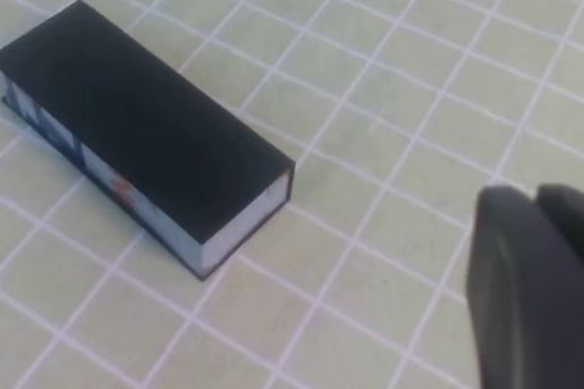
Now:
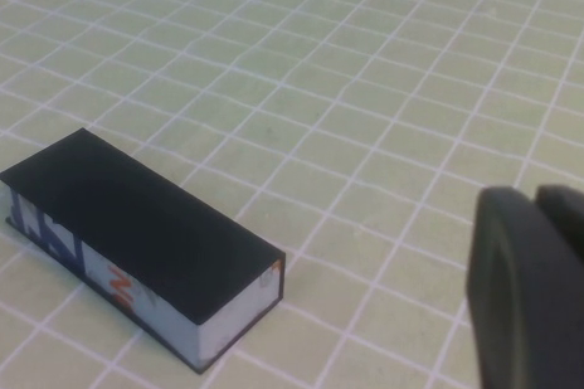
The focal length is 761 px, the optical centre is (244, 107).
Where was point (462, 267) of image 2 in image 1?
[481, 169]
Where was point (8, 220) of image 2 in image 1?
[4, 100]
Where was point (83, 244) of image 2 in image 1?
[83, 145]
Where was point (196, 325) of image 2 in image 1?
[199, 244]
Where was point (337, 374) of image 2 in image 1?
[341, 284]
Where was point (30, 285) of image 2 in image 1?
[30, 174]
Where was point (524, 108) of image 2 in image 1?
out of view
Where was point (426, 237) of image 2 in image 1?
[445, 131]
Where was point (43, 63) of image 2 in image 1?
out of view
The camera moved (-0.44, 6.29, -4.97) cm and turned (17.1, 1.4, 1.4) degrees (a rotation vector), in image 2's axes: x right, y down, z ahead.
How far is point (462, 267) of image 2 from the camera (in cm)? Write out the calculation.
In image 1: (481, 169)
Lens distortion: small
Corrected for the turn = (481, 169) rotated by (-17.1, -1.4, -1.4) degrees = (481, 403)
Disparity in y = 403 - 267 = 136 px
Pixels from centre = 403 - 107 = 296 px
Depth = (focal length * move down - pixels from centre * move ahead) / disparity = (761 * 6.29 - 296 * (-4.97)) / 136 = (4786.69 - (-1471.12)) / 136 = 6257.81 / 136 = 46.0 cm
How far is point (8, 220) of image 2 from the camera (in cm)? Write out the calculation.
In image 1: (4, 100)
Lens distortion: small
Corrected for the turn = (4, 100) rotated by (-17.1, -1.4, -1.4) degrees = (-25, 341)
Disparity in y = 341 - 220 = 121 px
Pixels from centre = 341 - 107 = 234 px
Depth = (focal length * move down - pixels from centre * move ahead) / disparity = (761 * 6.29 - 234 * (-4.97)) / 121 = (4786.69 - (-1162.98)) / 121 = 5949.67 / 121 = 49.2 cm
